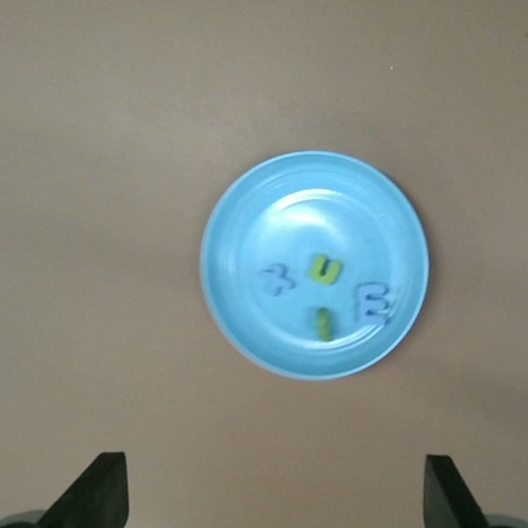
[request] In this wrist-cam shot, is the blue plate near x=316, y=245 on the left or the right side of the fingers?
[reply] Confirmed: right.
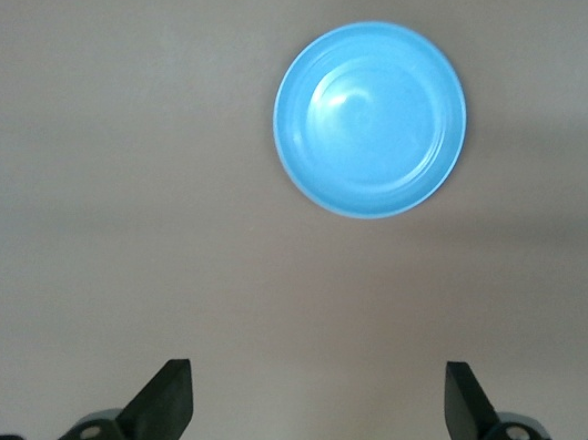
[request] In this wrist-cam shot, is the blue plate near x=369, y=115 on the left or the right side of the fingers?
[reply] Confirmed: right.
